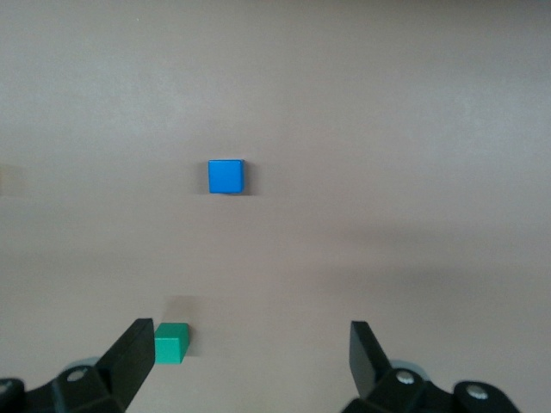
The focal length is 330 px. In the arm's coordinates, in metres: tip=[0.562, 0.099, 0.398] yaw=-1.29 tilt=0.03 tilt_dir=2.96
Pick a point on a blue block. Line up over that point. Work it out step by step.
Blue block: pixel (226, 172)
Spot straight below the gripper: (271, 209)
Gap right in the picture ≈ -0.066 m
Gap up in the picture ≈ 0.065 m
Picture right, in the arm's axes = (cos(yaw), sin(yaw)) = (cos(-1.29), sin(-1.29)) = (0.277, -0.961)
Picture up, in the arm's axes = (-sin(yaw), cos(yaw)) = (0.961, 0.277)
Move = gap right × picture right + gap up × picture up = -0.066 × (0.277, -0.961) + 0.065 × (0.961, 0.277) = (0.044, 0.081) m
Goal = tip + move = (0.562, 0.099) + (0.044, 0.081) = (0.606, 0.180) m
Distance to move = √(0.044² + 0.081²) = 0.092 m
Lined up before the move (within 0.02 m)? 0.092 ≥ 0.02, so no
